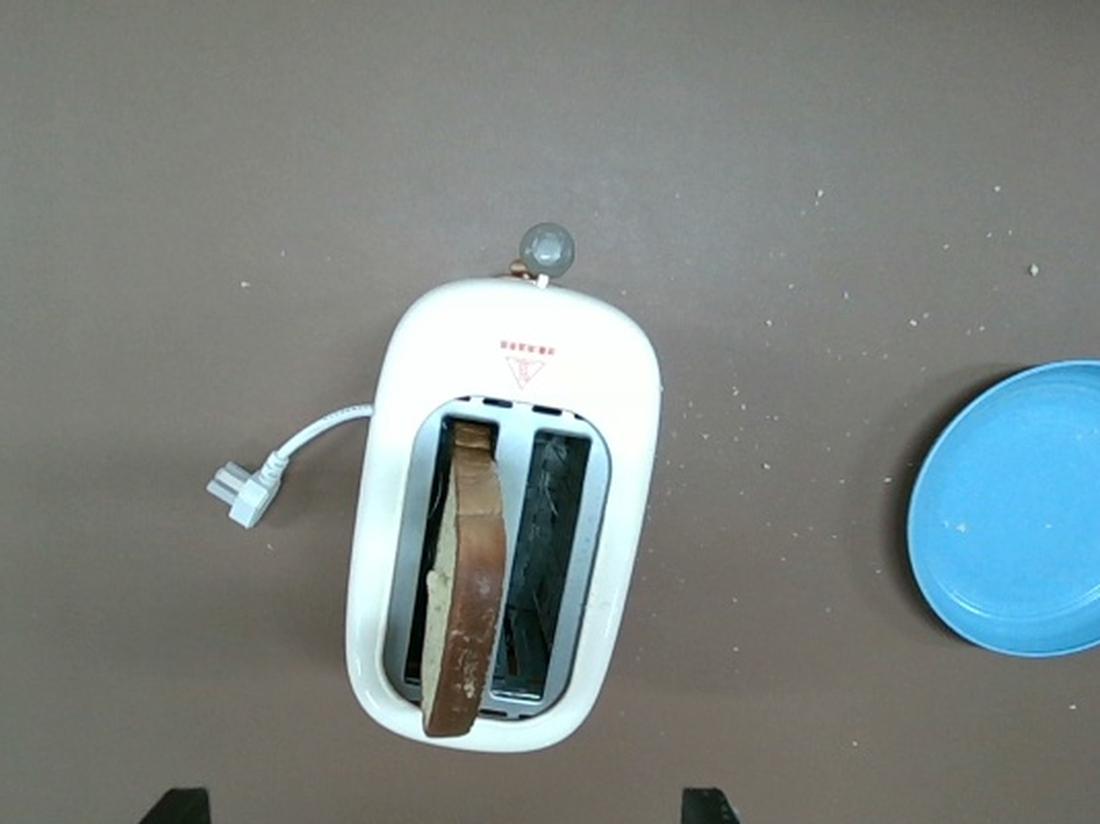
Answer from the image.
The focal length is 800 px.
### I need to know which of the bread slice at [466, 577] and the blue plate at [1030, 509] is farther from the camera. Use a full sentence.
Of the bread slice at [466, 577] and the blue plate at [1030, 509], the more distant from the viewpoint is the blue plate.

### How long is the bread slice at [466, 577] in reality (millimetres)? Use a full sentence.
The overall length of the bread slice at [466, 577] works out to 138 mm.

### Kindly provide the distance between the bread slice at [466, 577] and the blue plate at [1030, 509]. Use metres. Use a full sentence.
The bread slice at [466, 577] and the blue plate at [1030, 509] are 0.441 m apart.

